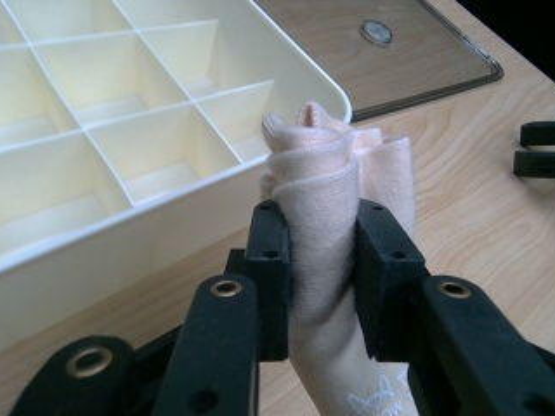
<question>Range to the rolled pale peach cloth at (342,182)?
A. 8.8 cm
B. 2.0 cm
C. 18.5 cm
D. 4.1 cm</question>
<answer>A. 8.8 cm</answer>
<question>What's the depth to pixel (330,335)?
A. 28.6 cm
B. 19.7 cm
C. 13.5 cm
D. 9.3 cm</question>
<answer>D. 9.3 cm</answer>
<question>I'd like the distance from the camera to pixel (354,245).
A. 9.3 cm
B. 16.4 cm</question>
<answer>A. 9.3 cm</answer>
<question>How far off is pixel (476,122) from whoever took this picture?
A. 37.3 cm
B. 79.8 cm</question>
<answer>A. 37.3 cm</answer>
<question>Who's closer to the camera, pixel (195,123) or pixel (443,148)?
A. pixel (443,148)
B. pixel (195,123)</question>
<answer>B. pixel (195,123)</answer>
